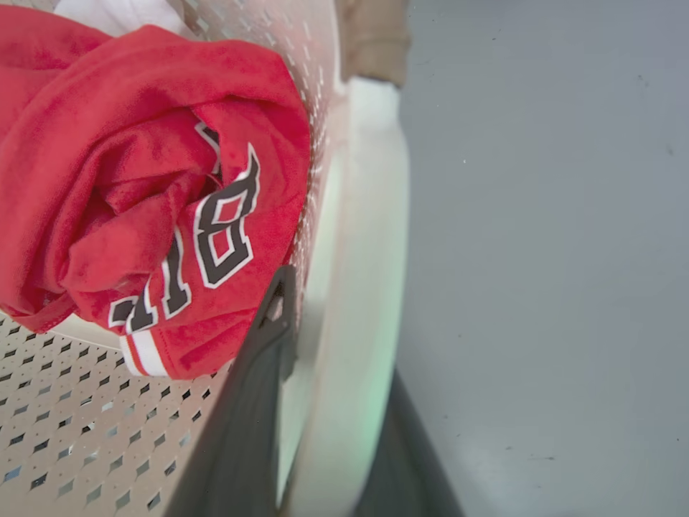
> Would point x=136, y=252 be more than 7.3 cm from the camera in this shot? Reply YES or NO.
YES.
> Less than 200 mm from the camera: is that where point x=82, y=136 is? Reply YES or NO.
YES.
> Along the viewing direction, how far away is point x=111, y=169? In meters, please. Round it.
Roughly 0.13 m from the viewpoint.
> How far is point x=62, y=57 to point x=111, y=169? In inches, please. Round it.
Best guess: 2 in.
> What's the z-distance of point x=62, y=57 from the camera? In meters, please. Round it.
About 0.14 m.
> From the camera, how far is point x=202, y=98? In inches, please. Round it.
Estimated at 5 in.
